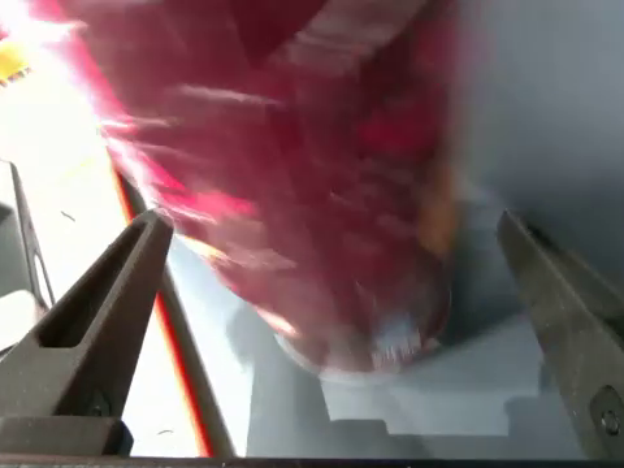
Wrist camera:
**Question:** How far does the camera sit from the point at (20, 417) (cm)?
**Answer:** Around 6.1 centimetres

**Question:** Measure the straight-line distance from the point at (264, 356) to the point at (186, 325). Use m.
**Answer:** Around 0.037 metres

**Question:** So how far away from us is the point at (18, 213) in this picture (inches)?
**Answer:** Around 17.0 inches

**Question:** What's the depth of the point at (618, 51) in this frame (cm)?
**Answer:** Around 21.1 centimetres

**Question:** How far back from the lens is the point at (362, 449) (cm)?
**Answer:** Around 14.4 centimetres

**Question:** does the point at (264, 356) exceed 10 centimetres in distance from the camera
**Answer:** Yes

